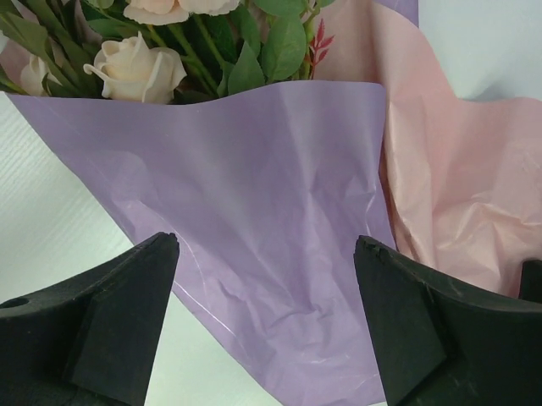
Q1. If the left side of the image is trimmed away right up to the gripper, is the bouquet at (146, 51) removed?
[a] yes
[b] no
A1. a

Q2. Starting at the middle of the photo, does the path to the pink paper at (463, 160) head towards or away from the left border?
[a] away from
[b] towards
A2. a

